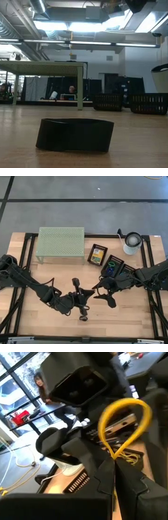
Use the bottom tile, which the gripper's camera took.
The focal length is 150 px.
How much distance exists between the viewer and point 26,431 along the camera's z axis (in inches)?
183.54

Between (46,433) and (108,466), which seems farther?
(46,433)

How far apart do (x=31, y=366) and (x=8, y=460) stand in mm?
2449

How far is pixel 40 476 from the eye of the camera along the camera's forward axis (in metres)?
0.684

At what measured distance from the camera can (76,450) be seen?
16.3cm

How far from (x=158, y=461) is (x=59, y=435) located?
0.366 feet

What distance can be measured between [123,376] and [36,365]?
153.17 inches

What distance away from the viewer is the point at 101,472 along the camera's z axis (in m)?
0.078

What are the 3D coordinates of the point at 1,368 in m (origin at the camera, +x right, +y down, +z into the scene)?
(-2.001, -1.642, 3.881)

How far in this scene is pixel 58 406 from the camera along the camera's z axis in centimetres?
223.5

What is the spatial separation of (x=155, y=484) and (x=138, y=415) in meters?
0.075

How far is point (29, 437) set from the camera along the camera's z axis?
14.812 ft

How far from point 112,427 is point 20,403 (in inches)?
181.86

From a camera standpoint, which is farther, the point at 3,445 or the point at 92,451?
the point at 3,445

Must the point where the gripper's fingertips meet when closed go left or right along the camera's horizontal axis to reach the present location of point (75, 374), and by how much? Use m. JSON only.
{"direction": "left", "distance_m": 0.028}

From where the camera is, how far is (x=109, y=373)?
0.456 ft

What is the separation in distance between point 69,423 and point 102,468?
9.943 feet

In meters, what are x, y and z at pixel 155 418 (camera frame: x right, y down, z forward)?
(0.059, -0.015, 0.118)

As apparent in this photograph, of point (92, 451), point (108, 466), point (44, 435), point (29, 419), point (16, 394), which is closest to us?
point (108, 466)

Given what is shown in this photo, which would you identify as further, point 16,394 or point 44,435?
point 16,394

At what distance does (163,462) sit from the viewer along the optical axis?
0.373ft

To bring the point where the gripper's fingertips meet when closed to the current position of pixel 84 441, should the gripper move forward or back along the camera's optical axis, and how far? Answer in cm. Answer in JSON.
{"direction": "forward", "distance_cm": 5.3}

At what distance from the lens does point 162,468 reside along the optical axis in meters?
0.111

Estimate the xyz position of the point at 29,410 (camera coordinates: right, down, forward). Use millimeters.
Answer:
(-1052, -497, 3071)

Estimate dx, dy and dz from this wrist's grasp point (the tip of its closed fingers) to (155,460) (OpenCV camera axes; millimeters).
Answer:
(34, -1, 4)

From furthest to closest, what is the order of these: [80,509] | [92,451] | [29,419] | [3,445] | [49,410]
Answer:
[3,445] → [29,419] → [49,410] → [92,451] → [80,509]

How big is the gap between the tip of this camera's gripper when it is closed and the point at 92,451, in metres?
0.052
